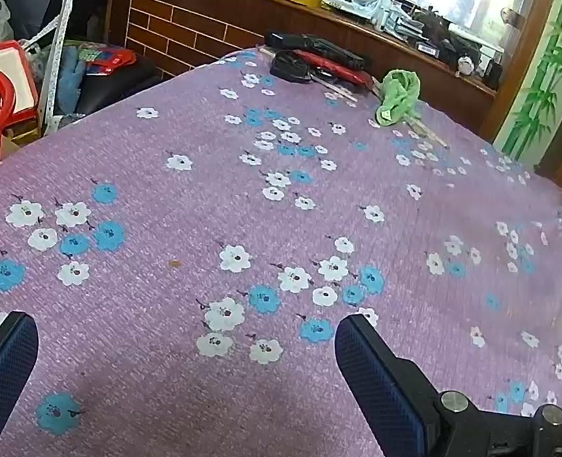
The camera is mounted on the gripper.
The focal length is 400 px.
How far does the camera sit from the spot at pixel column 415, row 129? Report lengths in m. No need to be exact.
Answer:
It's about 0.63 metres away.
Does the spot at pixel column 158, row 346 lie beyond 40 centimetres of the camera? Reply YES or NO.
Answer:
NO
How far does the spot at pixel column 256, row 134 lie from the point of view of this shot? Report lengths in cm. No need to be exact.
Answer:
That's 43 centimetres.
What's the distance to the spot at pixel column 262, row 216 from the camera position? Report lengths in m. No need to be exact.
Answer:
Its depth is about 0.32 metres.
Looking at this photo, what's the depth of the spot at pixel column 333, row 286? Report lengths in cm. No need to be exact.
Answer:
I'd say 29 centimetres.
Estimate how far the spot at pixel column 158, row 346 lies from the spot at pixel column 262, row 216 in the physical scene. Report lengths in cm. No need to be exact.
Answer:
Roughly 15 centimetres in a straight line.
